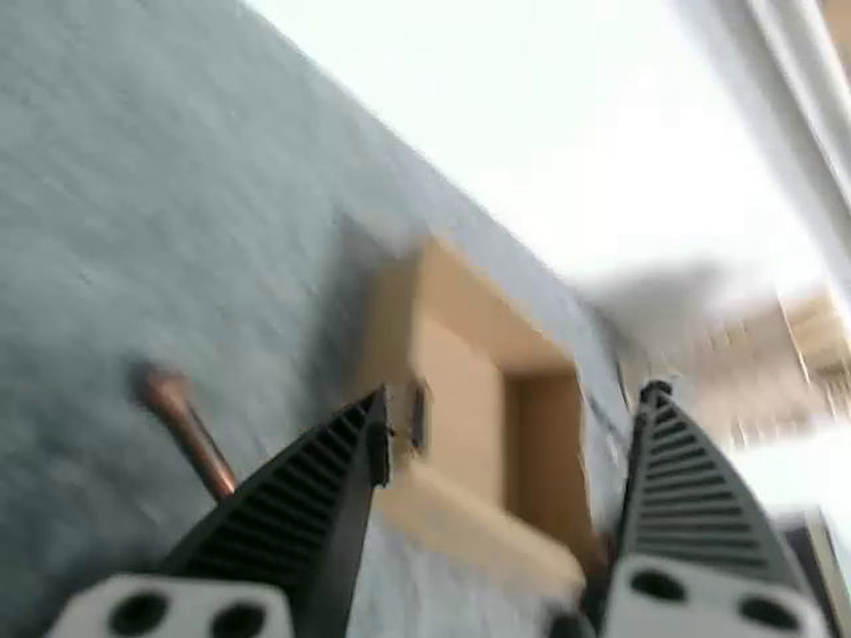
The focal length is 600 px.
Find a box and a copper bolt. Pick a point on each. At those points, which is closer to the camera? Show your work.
Box: at (519, 379), depth ≈ 43.5 cm
Copper bolt: at (161, 388), depth ≈ 23.6 cm
Depths: 23.6 < 43.5
Closer: copper bolt
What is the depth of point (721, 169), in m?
0.481
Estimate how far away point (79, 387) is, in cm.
21.4
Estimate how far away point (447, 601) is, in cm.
30.1
